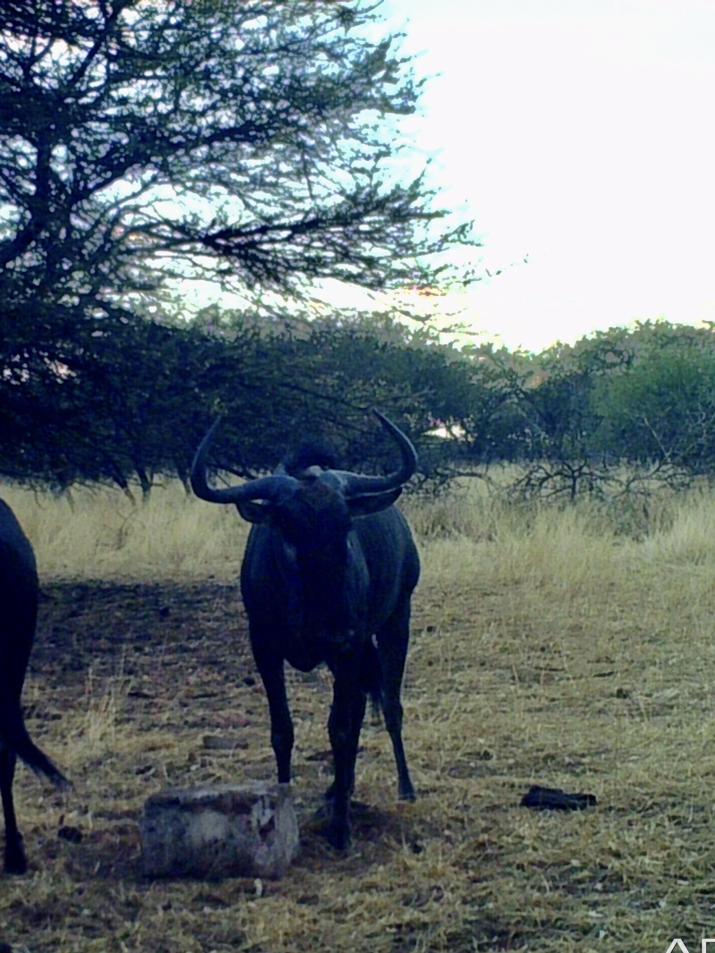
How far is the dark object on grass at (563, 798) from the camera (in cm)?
537.1
